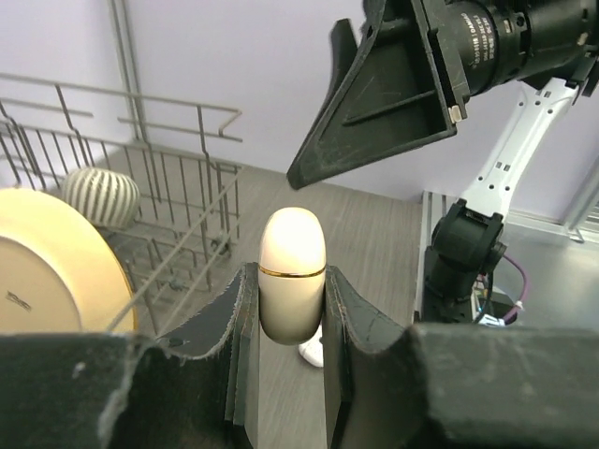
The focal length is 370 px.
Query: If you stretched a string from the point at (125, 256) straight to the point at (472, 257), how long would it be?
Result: Around 50 cm.
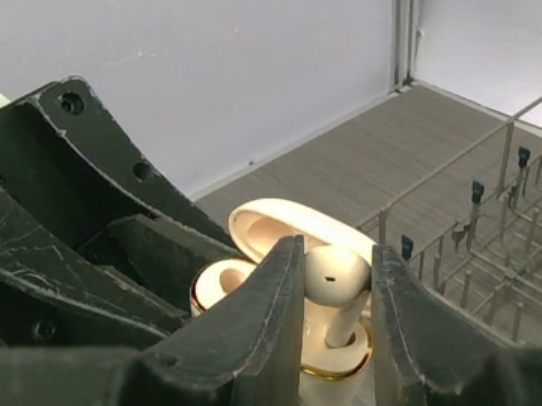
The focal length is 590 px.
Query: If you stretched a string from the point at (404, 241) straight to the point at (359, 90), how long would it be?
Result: Around 51 cm.
